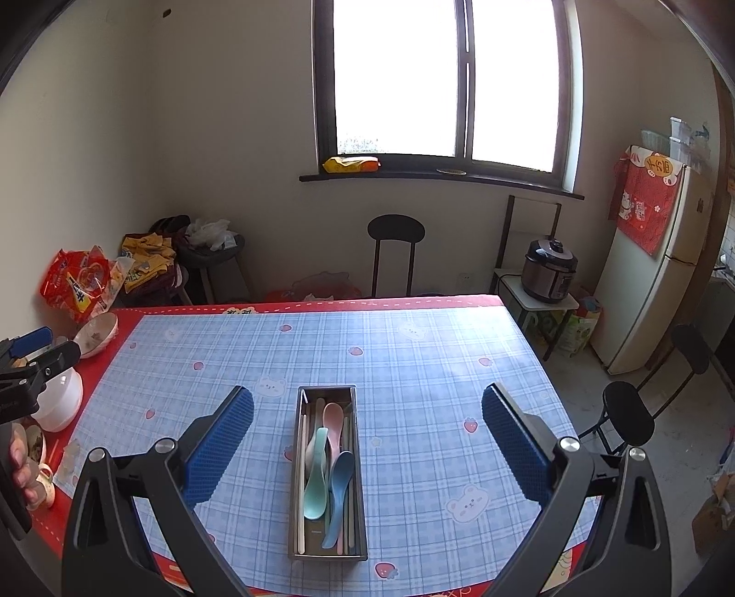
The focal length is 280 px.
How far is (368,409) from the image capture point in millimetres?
466

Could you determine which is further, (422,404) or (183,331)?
(183,331)

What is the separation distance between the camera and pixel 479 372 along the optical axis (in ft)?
1.711

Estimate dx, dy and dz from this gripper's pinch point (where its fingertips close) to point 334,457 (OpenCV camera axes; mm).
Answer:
(-47, 189, 245)

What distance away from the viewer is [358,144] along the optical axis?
1.235 metres

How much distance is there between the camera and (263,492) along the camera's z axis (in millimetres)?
336

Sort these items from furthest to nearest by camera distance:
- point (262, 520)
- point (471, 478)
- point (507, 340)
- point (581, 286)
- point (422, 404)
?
point (581, 286)
point (507, 340)
point (422, 404)
point (471, 478)
point (262, 520)

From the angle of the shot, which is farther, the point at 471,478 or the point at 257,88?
the point at 257,88

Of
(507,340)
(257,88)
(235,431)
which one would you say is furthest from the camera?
(257,88)

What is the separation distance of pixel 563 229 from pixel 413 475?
1663mm

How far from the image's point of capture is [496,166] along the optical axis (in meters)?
1.290

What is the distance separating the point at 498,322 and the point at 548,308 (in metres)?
0.783

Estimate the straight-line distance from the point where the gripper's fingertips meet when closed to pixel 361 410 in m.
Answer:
0.368

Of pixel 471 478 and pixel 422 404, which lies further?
pixel 422 404

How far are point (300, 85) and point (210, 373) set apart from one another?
119.8 cm

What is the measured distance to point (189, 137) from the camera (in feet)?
3.289

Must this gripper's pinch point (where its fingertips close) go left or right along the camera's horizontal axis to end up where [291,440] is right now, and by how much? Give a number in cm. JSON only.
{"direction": "left", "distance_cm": 12.2}

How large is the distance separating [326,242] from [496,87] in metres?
1.262

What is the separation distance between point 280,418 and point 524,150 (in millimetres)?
1715

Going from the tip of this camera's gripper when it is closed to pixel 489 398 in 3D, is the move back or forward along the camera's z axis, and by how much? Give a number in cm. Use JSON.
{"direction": "back", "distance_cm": 3.1}

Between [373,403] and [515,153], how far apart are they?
1.545 meters

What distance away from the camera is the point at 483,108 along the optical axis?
1.118 metres

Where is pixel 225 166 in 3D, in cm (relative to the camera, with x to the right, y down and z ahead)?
(-67.3, -66.9, 111.8)

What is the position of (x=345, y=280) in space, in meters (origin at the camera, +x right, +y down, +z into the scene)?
(-0.103, -0.125, 1.450)

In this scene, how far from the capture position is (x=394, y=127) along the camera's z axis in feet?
3.909

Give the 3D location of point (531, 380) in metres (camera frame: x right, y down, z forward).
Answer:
(0.339, 0.154, 0.490)

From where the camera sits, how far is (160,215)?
1.124 meters
